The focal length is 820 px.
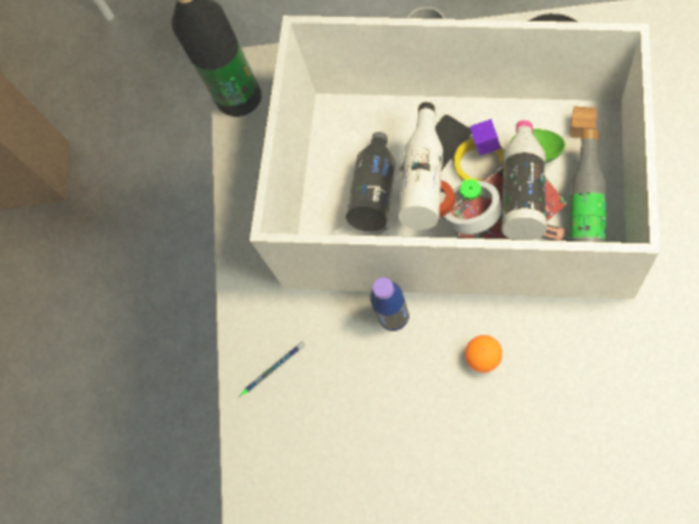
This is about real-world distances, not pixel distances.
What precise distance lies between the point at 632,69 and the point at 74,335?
1807 millimetres

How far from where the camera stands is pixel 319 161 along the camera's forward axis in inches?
59.76

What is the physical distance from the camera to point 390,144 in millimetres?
1509

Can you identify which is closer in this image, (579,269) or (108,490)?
(579,269)

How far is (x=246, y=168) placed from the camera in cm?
153.9

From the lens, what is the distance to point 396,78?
1489 mm

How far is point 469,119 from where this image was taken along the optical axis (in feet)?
4.928

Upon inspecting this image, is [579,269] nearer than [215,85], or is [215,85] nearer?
[579,269]

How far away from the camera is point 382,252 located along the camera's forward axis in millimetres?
1237

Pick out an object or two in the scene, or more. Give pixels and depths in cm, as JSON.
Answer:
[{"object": "bottle", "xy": [588, 194], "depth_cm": 131.8}, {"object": "block", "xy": [485, 136], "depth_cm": 140.6}]

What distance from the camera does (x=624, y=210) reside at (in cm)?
139.1

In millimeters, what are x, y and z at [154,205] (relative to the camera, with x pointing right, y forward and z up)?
(-589, 2632, 174)

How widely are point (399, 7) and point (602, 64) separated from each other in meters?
1.515

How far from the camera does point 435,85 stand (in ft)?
4.898

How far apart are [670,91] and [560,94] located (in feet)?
0.693

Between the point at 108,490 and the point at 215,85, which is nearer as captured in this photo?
the point at 215,85

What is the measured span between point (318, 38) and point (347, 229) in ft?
1.071

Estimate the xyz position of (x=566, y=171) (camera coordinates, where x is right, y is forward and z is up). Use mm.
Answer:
(390, 1435, 164)
